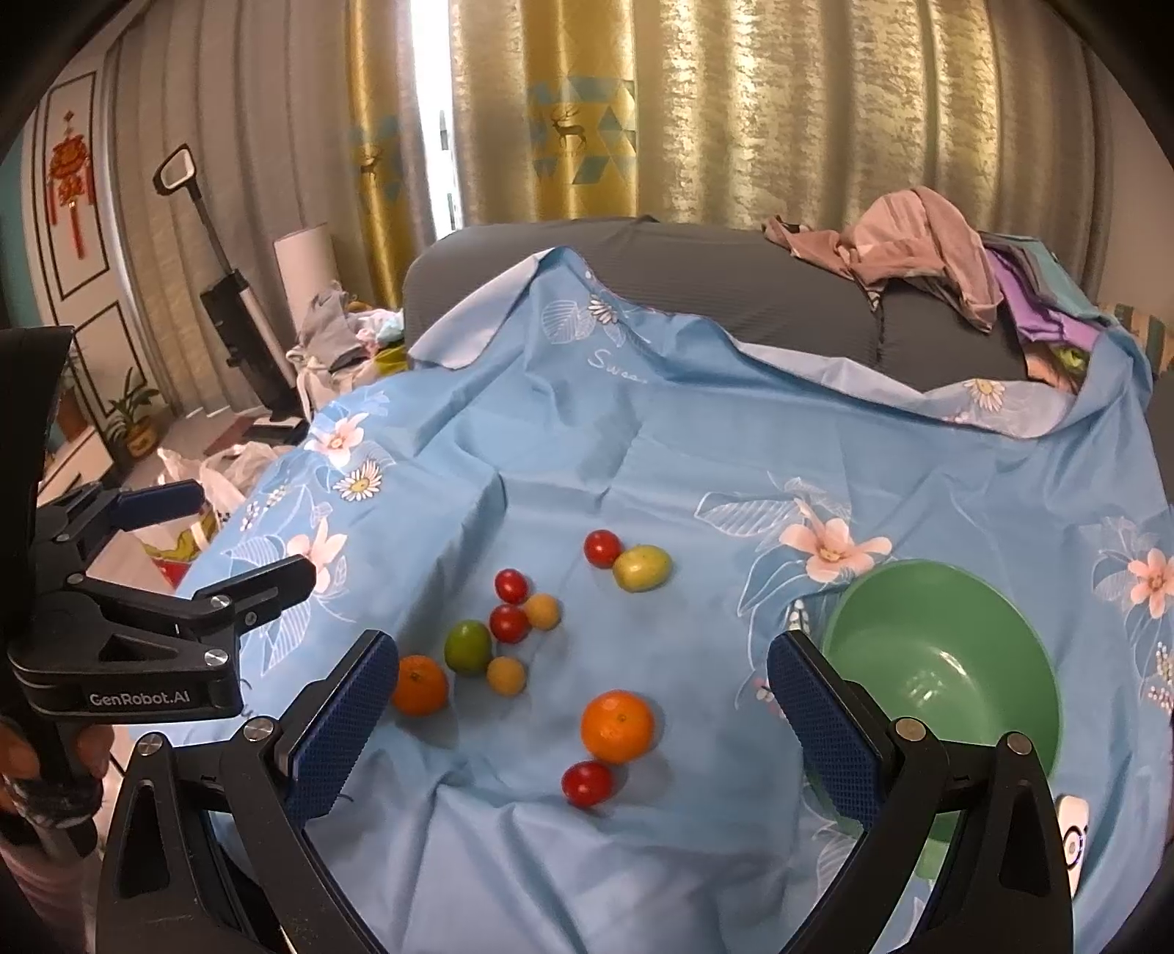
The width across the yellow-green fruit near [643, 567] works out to 4.6 cm.
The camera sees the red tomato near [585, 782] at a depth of 22.2 cm.
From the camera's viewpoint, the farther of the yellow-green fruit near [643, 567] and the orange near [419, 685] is the yellow-green fruit.
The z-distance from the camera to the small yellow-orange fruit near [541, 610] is 32.3 cm.
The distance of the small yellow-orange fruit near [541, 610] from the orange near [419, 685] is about 10.5 cm.
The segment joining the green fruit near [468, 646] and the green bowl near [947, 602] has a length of 35.5 cm.
